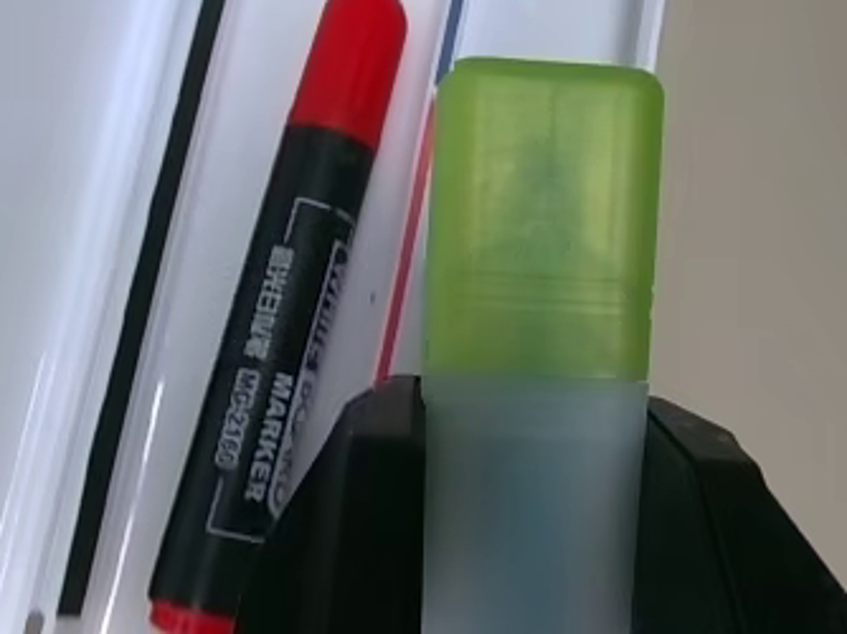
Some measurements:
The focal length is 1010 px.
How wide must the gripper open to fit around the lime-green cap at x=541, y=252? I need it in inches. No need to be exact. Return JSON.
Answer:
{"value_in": 1}
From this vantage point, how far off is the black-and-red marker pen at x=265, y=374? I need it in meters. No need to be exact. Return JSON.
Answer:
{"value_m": 0.17}
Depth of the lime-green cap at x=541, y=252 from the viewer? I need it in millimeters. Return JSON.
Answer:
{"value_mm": 108}
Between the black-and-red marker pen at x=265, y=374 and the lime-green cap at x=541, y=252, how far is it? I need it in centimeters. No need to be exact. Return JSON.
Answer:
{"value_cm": 8}
